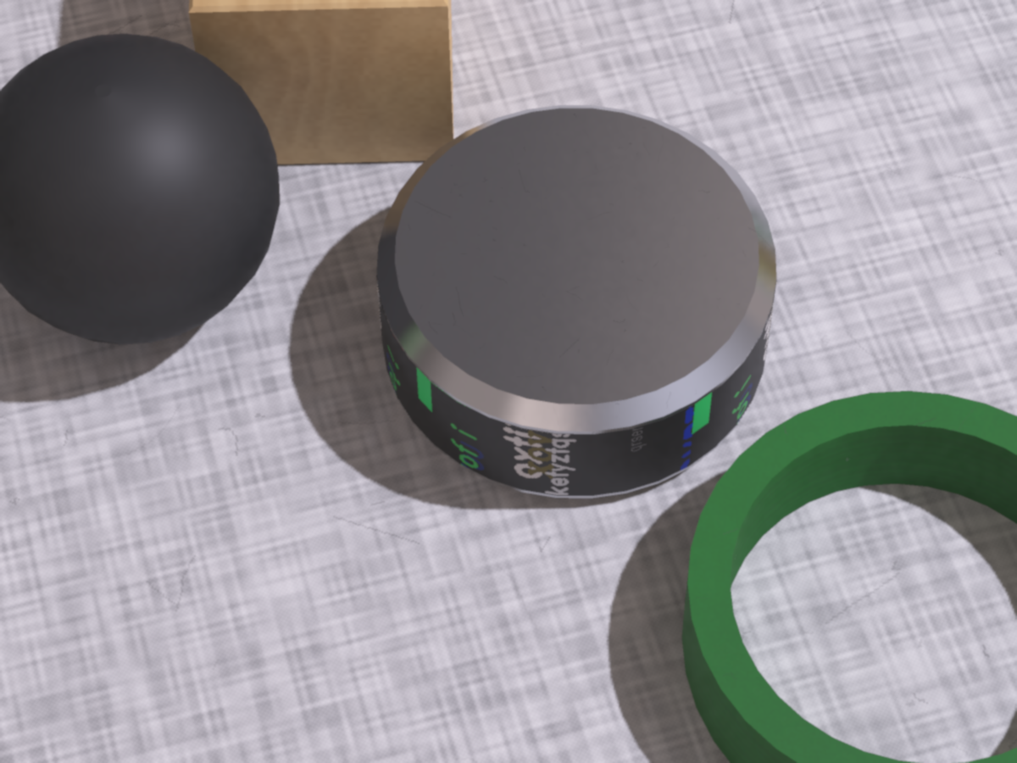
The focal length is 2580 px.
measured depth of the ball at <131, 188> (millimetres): 523
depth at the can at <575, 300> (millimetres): 537
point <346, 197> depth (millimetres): 596
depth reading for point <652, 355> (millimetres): 530
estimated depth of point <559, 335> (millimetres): 532
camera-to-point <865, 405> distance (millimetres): 536
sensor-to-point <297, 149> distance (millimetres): 595
